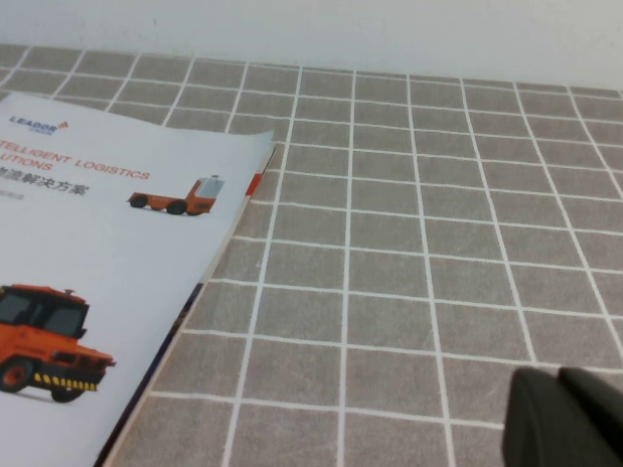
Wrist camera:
<question>Given 60 centimeters, is point x=146, y=222 nearer the camera than that? (yes/no)</question>
<answer>Yes</answer>
<question>Can the camera see the book right now? (yes/no)</question>
<answer>Yes</answer>
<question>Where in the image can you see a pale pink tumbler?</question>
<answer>No pale pink tumbler visible</answer>
<question>For my depth test, please say which of point x=57, y=411 and point x=192, y=119 is the farther object.</question>
<answer>Point x=192, y=119</answer>
